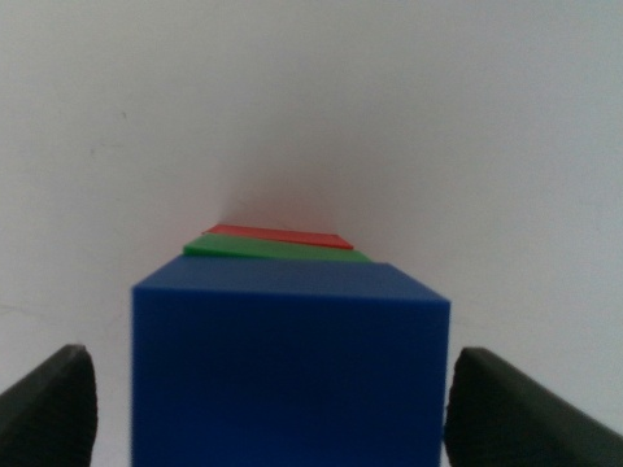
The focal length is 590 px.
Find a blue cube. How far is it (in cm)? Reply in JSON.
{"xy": [291, 349], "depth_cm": 10.4}
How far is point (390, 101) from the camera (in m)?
0.213
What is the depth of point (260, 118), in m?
0.217
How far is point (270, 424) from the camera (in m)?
0.105
